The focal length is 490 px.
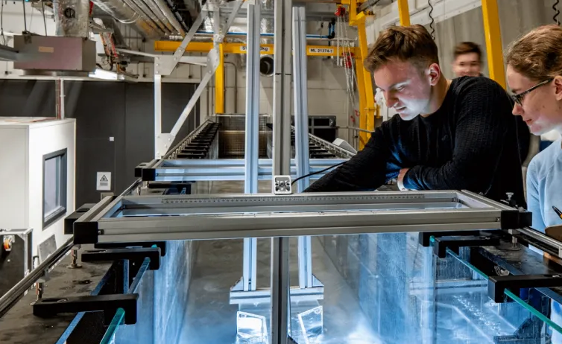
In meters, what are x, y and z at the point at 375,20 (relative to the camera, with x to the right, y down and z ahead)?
(1.16, -1.87, 6.00)

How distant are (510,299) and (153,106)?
7160 mm

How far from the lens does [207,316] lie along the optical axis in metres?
2.00

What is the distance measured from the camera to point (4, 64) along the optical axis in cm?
693

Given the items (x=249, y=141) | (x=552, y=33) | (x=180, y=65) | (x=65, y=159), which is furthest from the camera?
(x=180, y=65)

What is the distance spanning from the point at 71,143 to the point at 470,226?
16.6 ft

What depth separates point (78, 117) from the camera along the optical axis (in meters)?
7.32

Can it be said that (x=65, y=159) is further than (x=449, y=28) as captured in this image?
Yes

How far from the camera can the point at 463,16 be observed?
144 inches

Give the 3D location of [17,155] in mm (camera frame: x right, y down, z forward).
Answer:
(-2091, -127, 3911)

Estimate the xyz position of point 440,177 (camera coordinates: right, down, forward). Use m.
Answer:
(0.40, 0.01, 1.23)

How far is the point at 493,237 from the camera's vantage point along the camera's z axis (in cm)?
89

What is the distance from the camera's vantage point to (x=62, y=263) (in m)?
0.82

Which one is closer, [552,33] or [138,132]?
[552,33]

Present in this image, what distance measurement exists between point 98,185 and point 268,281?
556 centimetres

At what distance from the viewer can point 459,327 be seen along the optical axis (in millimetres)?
1138

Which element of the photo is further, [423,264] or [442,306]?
[423,264]

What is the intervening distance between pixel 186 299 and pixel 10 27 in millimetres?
6415

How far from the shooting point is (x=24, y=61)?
3.02m

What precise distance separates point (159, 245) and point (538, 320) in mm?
665

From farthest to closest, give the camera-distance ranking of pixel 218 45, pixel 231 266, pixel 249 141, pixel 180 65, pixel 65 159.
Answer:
pixel 180 65 → pixel 65 159 → pixel 218 45 → pixel 231 266 → pixel 249 141

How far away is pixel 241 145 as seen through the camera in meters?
4.41

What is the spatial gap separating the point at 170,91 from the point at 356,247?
5594mm
